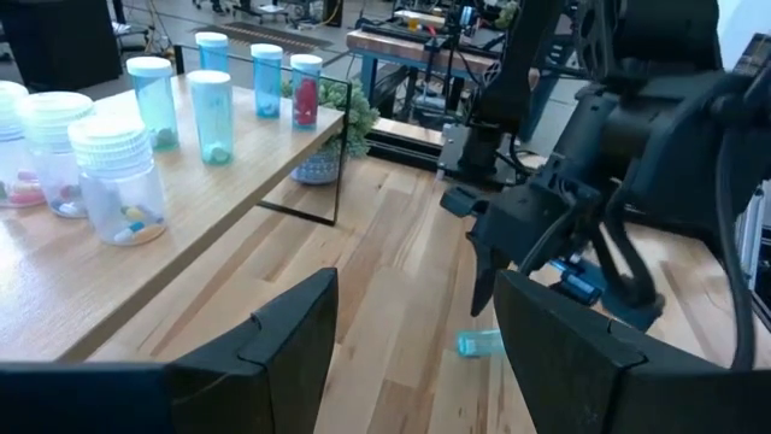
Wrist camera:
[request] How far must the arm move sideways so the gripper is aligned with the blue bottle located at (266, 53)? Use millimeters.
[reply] Estimate: 119 mm left.
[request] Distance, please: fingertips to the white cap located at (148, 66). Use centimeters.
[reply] The gap is 26.2 cm.
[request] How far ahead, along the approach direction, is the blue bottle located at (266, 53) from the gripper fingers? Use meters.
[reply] 0.278 m ahead.
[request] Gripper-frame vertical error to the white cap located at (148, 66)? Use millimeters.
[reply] It's 64 mm up in the gripper's frame.
